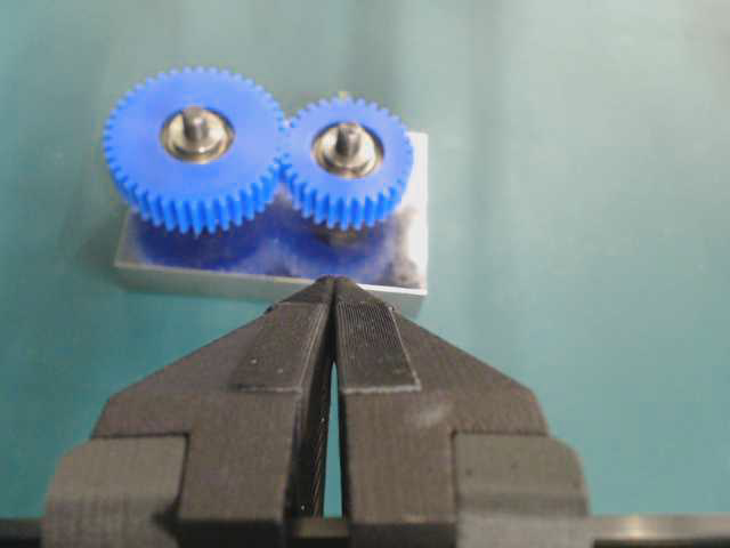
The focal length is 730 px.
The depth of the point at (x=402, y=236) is 14.1 inches.
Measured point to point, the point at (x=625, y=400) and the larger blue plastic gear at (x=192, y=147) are 9.2 inches apart.
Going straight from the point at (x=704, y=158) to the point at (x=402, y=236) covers 8.0 inches.
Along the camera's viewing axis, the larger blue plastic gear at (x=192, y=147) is 12.5 inches out.
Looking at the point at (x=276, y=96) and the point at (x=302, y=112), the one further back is the point at (x=276, y=96).
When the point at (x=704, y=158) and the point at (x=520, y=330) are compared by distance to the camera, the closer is the point at (x=520, y=330).
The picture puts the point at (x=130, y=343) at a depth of 13.4 inches.
